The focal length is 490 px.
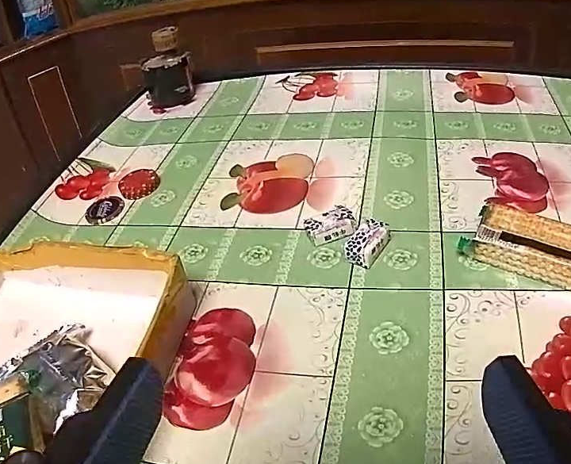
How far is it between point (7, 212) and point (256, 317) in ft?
5.19

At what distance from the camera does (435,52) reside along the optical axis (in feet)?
3.76

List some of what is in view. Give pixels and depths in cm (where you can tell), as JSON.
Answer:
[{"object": "silver pouch", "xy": [63, 369], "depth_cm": 25.6}, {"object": "round dark lid", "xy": [104, 209], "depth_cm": 41.7}, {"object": "dark bottle", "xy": [169, 72], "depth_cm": 55.2}, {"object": "clear cracker pack", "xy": [540, 246]}, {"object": "yellow box", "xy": [155, 257], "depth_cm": 29.2}]

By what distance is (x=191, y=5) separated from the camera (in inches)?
45.47

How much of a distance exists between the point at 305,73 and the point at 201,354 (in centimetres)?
40.6

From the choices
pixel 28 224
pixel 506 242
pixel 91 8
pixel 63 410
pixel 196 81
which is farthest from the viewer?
pixel 91 8

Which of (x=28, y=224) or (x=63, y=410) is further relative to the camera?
(x=28, y=224)

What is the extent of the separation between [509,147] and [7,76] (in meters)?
1.35

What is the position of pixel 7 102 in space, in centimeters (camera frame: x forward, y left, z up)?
(125.3, 83.3, 37.9)

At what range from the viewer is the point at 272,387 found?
260mm

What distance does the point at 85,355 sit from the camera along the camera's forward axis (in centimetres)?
26.6

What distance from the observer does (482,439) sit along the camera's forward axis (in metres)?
0.21

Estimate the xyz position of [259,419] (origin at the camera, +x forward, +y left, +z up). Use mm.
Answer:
(246, 15, -99)

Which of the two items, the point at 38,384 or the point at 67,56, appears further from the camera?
the point at 67,56

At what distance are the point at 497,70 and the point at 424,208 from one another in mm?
287

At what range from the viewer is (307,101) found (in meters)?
0.53

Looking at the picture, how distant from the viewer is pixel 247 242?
1.179ft

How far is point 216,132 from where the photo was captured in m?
0.50
